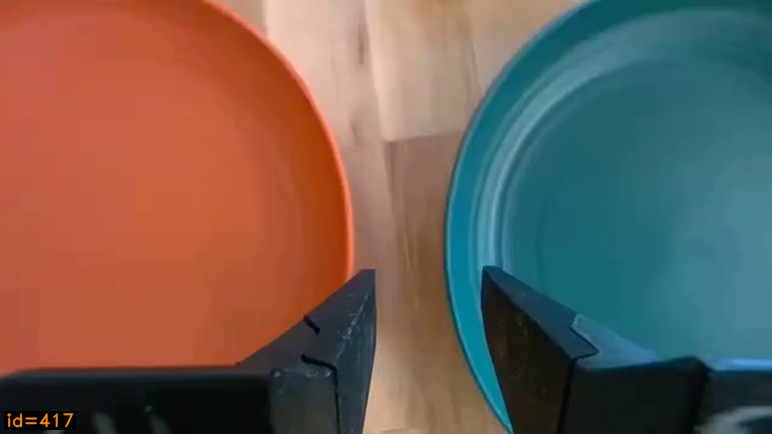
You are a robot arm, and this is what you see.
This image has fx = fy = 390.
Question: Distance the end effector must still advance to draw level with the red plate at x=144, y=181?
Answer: 2.3 in

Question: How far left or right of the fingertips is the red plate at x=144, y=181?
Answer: left by 4.5 in

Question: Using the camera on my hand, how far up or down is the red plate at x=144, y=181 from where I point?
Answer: up by 0.5 in

